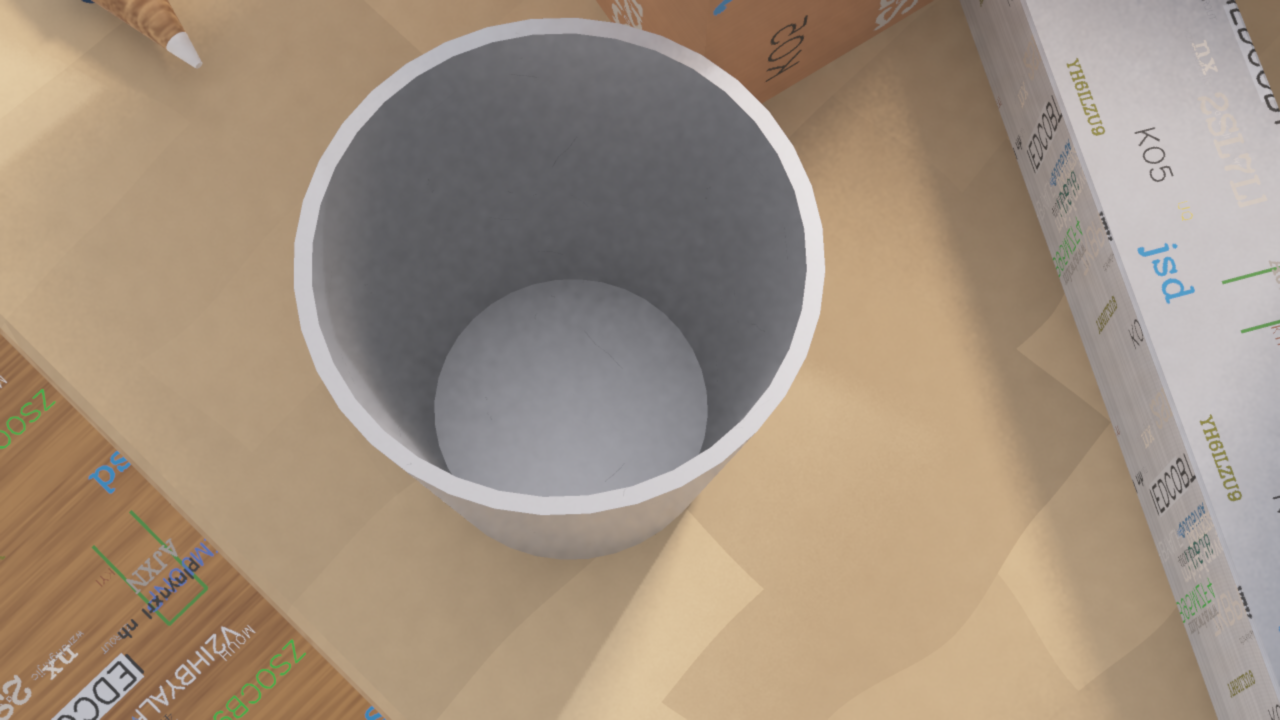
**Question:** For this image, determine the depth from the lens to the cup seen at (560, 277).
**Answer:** 450 mm

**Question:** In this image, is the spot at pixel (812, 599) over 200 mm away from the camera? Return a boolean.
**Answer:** true

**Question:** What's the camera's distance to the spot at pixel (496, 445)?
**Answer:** 440 mm

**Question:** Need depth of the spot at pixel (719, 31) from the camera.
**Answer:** 418 mm

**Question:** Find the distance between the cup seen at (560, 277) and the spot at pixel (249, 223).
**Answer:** 68 mm

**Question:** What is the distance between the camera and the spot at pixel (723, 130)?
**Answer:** 379 mm

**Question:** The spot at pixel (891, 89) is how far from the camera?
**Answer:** 470 mm

